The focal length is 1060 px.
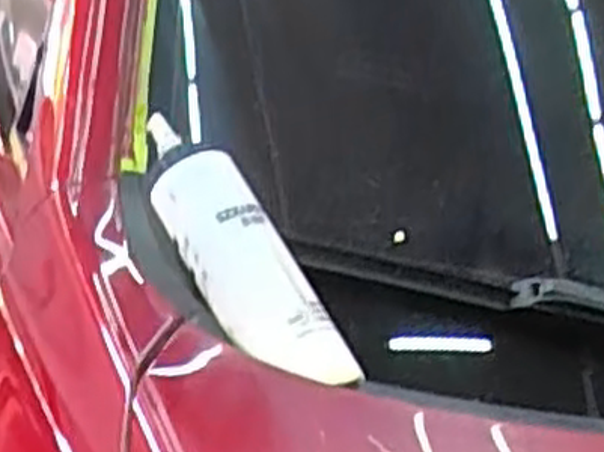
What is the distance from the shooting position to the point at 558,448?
1.737 feet

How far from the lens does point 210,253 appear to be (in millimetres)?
607

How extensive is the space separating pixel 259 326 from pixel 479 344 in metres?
0.146

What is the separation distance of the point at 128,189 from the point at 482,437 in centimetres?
29.5

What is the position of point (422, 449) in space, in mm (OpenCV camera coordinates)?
(59, 110, 522)

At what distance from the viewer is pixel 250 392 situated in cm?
54.0

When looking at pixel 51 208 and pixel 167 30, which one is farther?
pixel 167 30

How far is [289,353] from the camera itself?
1.892 ft

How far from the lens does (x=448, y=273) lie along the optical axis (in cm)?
67.1

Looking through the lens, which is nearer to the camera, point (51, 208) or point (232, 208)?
point (232, 208)

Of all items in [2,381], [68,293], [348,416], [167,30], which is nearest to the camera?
[348,416]

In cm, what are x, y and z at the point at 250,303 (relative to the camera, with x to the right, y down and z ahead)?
(-2.9, 4.4, 59.7)

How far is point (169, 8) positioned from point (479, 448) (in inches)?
23.20

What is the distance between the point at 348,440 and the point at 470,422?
7.0 centimetres

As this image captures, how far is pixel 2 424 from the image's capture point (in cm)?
61.5

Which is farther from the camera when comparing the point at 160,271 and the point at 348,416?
the point at 160,271

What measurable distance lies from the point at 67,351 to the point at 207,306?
0.362 feet

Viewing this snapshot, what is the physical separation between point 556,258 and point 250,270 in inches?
8.37

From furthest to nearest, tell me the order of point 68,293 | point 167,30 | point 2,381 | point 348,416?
1. point 167,30
2. point 68,293
3. point 2,381
4. point 348,416

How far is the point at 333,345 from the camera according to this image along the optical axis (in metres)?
0.576

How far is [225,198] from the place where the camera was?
0.613 metres

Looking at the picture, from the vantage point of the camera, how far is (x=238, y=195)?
2.010ft

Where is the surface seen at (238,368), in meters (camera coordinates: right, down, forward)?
(-0.034, 0.075, 0.559)
